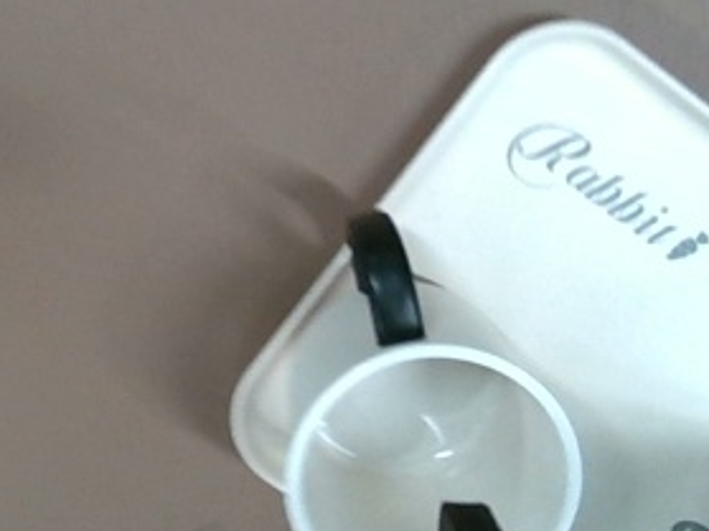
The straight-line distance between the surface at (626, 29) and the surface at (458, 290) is 11.8 centimetres.
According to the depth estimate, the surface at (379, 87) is 37.9 centimetres from the camera.
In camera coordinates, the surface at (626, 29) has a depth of 38.4 centimetres.
